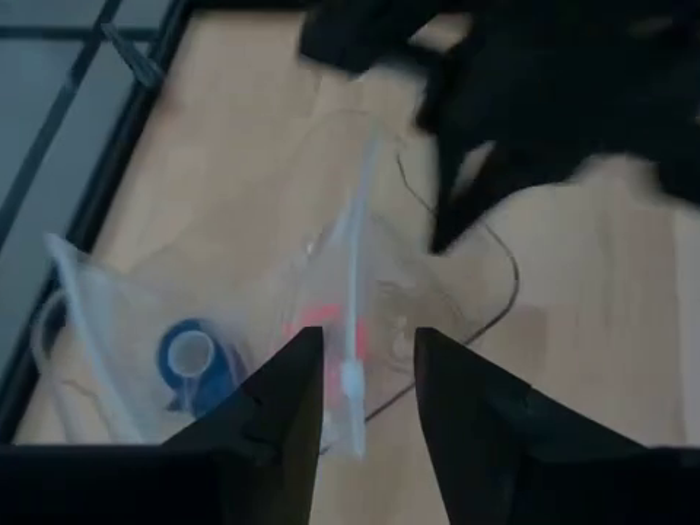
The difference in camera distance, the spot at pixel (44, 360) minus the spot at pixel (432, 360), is 0.285m.
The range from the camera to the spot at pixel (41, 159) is 1.502m.
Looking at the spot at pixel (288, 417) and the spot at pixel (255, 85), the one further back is the spot at pixel (255, 85).
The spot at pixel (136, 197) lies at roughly 0.428m from the camera.
